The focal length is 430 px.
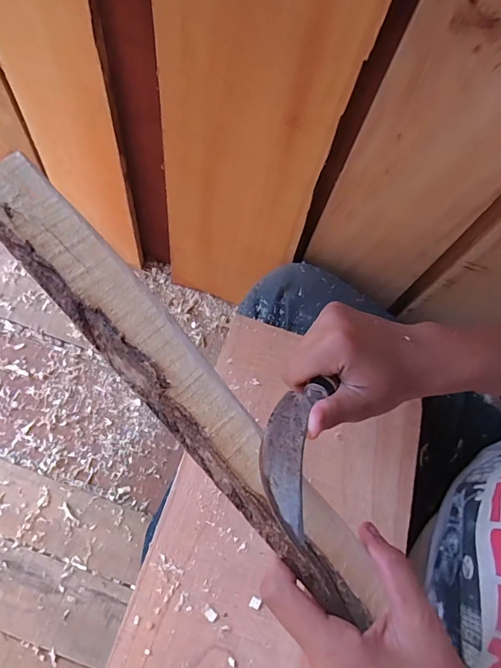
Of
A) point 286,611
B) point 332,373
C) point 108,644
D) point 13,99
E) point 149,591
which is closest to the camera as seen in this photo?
point 286,611

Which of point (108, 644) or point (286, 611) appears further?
point (108, 644)

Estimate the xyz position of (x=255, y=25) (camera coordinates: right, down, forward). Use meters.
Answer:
(0.002, -0.226, 0.321)

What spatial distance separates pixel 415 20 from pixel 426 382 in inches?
9.29

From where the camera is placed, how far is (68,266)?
0.216 m

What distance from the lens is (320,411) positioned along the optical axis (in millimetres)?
258

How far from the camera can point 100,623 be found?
0.505 metres

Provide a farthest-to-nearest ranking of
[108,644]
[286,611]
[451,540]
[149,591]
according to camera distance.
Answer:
[108,644]
[451,540]
[149,591]
[286,611]

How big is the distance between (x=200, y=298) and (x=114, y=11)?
391 millimetres

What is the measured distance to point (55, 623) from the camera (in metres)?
0.497

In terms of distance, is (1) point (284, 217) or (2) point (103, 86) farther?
(1) point (284, 217)

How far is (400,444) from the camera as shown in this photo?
408 mm

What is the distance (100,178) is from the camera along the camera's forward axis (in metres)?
0.512

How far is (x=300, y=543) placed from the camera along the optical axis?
0.189 m

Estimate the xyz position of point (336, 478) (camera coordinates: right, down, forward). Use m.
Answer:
(0.075, 0.129, 0.385)

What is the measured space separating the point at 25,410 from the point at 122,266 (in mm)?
462

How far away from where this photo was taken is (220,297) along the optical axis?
0.677 meters

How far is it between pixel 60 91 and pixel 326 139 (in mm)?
269

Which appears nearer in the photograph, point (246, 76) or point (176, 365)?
point (176, 365)

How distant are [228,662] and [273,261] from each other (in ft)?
1.335

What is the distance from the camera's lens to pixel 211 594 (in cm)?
33.1

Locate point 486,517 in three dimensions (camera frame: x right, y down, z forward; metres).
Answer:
(0.179, 0.141, 0.338)
